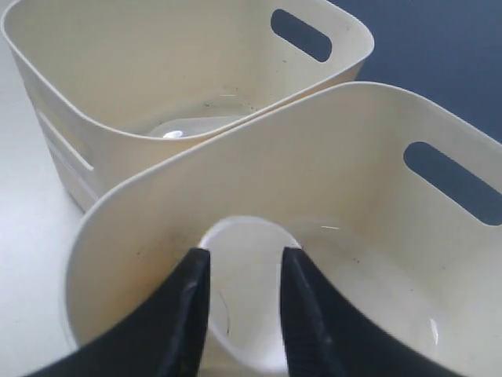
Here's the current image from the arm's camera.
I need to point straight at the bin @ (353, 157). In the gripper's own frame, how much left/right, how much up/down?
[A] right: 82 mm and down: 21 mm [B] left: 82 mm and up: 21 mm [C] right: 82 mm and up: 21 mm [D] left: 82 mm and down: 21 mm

A

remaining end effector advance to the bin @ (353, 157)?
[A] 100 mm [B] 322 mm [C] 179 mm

C

